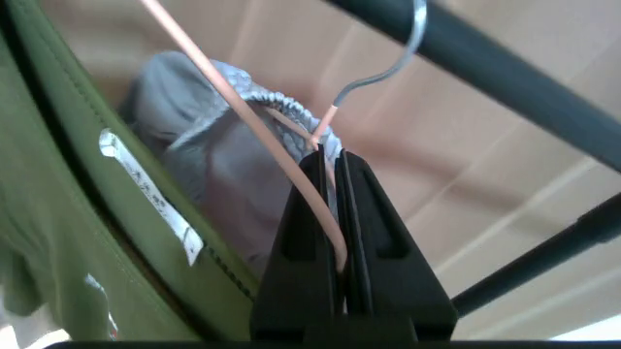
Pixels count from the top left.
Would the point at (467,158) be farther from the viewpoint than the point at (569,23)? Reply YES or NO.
YES
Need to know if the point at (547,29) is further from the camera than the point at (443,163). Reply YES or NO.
NO
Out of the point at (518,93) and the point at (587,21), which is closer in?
the point at (518,93)
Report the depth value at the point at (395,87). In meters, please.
0.403 m
